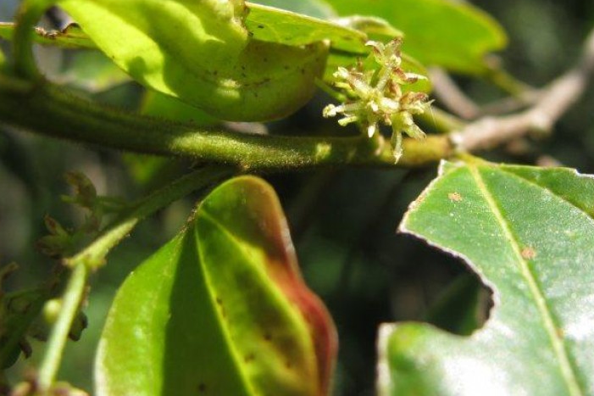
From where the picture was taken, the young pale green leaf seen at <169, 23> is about four inches away.
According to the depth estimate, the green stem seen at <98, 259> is four inches from the camera.
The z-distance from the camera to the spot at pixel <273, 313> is four inches.
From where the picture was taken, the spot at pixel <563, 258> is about five inches away.
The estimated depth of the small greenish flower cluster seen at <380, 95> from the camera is five inches.
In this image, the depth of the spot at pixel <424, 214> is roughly five inches.
